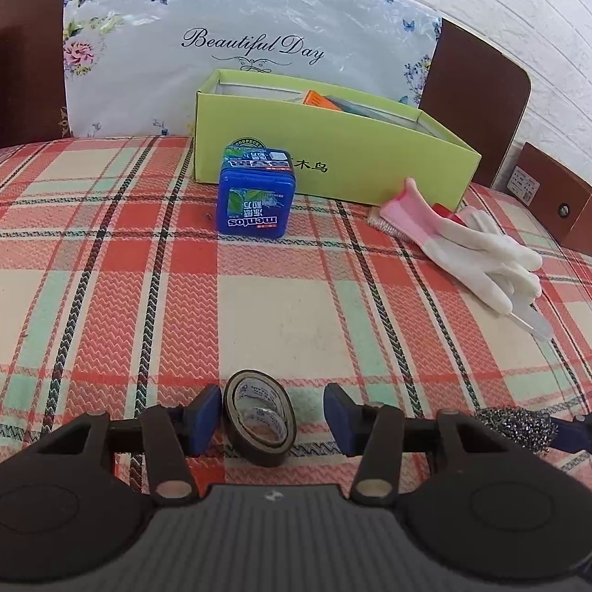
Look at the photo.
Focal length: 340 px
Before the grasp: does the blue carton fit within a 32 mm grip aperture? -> no
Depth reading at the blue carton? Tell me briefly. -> I'd estimate 224 mm.
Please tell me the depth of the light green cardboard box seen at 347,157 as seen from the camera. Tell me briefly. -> The camera is 278 mm from the light green cardboard box seen at 347,157.
